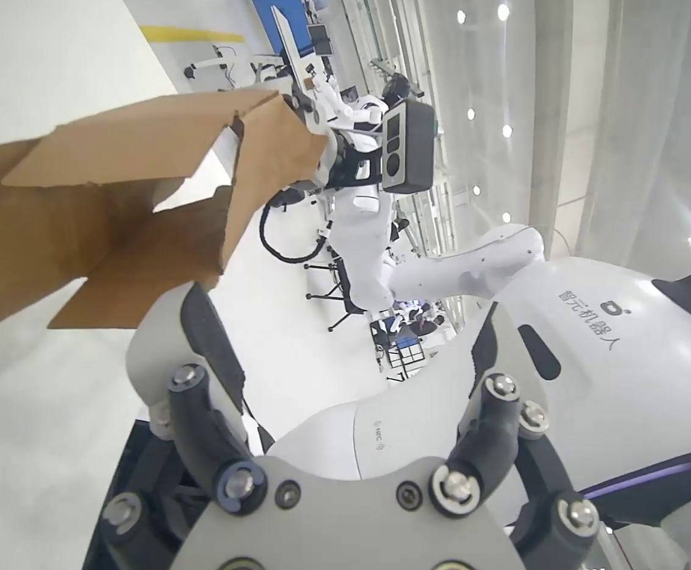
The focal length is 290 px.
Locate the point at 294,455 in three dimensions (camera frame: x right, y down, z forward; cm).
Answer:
(-7.3, 24.3, 40.5)

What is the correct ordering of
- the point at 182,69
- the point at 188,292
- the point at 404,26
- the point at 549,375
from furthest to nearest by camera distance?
1. the point at 404,26
2. the point at 182,69
3. the point at 549,375
4. the point at 188,292

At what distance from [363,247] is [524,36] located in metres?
5.434

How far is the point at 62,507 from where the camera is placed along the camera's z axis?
0.189m

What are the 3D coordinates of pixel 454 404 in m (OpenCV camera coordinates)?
(0.128, 0.142, 0.336)

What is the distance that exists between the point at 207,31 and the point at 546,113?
4543mm

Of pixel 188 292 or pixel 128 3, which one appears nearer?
pixel 188 292

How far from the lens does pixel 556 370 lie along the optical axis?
0.273 m

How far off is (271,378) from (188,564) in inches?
83.82

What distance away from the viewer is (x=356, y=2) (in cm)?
489.8

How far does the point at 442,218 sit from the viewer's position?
600.3 centimetres

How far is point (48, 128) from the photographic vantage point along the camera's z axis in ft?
0.896

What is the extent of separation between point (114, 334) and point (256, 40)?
5.411 meters

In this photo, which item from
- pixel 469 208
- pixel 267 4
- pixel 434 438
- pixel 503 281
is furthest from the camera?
pixel 469 208

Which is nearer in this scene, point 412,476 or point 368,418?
point 412,476

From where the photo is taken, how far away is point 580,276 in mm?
320

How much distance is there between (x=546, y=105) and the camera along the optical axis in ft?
13.488

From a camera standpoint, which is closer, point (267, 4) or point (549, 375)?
point (549, 375)

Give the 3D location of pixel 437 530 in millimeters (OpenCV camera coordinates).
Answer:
(17, 46, 52)

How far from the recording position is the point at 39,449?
0.190 meters

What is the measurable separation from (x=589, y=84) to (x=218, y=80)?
441.9cm

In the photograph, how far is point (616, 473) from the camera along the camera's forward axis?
215 millimetres

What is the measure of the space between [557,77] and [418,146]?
205.59 inches
